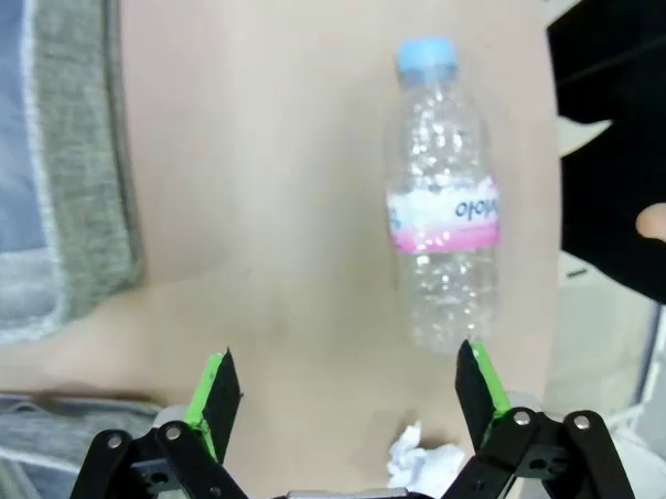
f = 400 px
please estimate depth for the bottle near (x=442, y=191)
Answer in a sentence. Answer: Its depth is about 7.3 inches.
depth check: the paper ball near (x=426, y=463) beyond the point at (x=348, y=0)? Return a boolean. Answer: True
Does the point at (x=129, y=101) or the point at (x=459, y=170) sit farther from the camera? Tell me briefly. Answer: The point at (x=129, y=101).
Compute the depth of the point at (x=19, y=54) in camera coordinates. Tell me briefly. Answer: 7.7 inches from the camera.
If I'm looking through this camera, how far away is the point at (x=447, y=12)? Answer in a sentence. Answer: It's roughly 8.3 inches from the lens.
